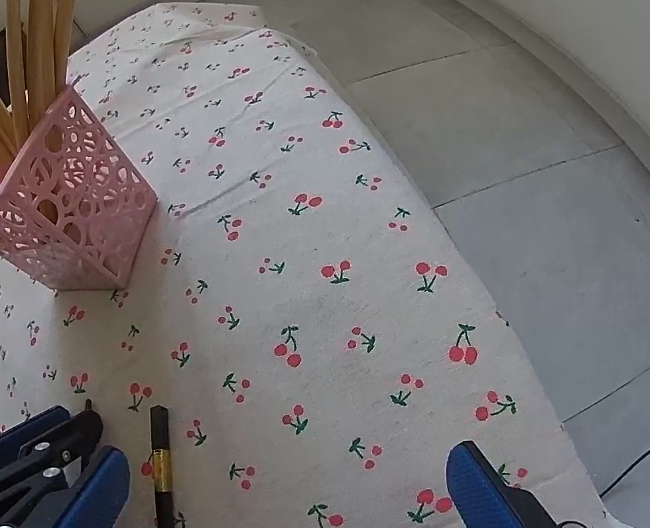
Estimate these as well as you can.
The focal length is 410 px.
Q1. depth from camera for pixel x=19, y=385
[inches] Round it.
A1. 8

Q2. closer to camera: pixel x=392, y=148 or pixel x=607, y=467?
A2. pixel x=607, y=467

Q3. Pixel x=432, y=525 is how far from pixel x=152, y=335, in inches? Round it.
A3. 6

Q4. how far away is pixel x=75, y=353 from the camera in this shot
[inches] Round it.
A4. 8

Q5. camera to pixel x=152, y=335 longer than camera to pixel x=432, y=525? Return a boolean.
A5. True

Q6. How far does pixel x=3, y=391 lie from the point of view of this shot, in inches? Round it.
A6. 8

